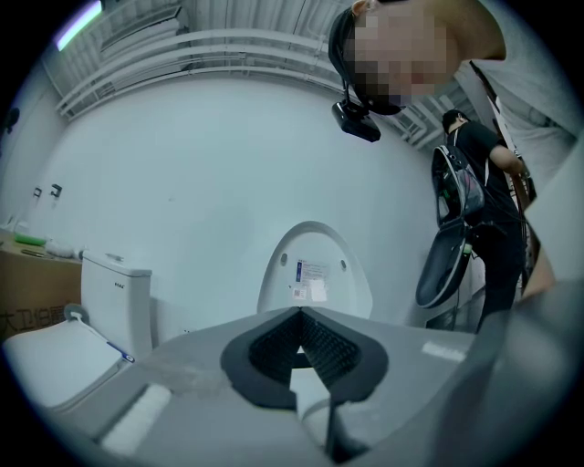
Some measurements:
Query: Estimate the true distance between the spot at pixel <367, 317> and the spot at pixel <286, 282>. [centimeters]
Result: about 33.7 centimeters
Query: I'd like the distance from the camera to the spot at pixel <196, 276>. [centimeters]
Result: about 48.4 centimeters
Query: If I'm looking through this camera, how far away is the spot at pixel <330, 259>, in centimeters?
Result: about 57.7 centimeters
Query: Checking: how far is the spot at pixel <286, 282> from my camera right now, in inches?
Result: about 19.4 inches
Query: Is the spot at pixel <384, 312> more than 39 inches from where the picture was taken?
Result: nope
